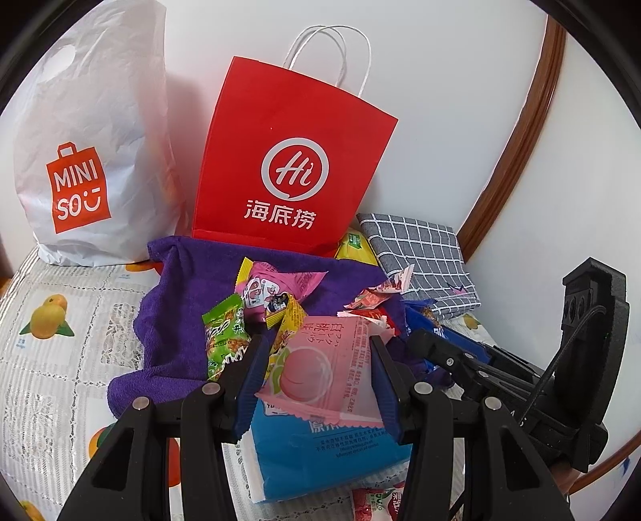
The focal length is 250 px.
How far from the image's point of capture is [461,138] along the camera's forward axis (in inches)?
16.82

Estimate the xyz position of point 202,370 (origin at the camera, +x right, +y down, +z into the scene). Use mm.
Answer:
(-103, 84, 196)

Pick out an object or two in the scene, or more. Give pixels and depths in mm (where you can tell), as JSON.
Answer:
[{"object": "red paper bag", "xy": [289, 160], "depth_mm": 270}, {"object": "green packet", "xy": [222, 333], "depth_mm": 191}, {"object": "pink peach snack packet", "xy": [325, 377], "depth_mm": 97}, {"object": "purple towel", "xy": [188, 289], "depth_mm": 268}, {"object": "fruit-print tablecloth", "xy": [56, 361]}, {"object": "white Miniso plastic bag", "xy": [92, 160]}]

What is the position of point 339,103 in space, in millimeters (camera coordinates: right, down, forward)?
(29, -206, 236)

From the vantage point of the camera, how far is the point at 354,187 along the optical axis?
324mm

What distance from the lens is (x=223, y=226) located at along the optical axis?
11.99 inches

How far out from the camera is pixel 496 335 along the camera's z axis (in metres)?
0.552

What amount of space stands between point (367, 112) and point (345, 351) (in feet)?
0.939

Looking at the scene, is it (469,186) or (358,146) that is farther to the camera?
(469,186)

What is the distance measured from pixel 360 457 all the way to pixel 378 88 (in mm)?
486

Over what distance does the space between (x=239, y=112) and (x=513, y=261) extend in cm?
71.1

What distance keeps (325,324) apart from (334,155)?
238 millimetres

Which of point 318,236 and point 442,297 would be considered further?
point 442,297

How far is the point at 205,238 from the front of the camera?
0.303 m

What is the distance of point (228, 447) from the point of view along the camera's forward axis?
0.154 m

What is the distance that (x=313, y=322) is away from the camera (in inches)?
4.96

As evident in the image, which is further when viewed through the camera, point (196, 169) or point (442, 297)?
point (442, 297)

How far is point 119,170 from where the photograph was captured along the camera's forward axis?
0.174m
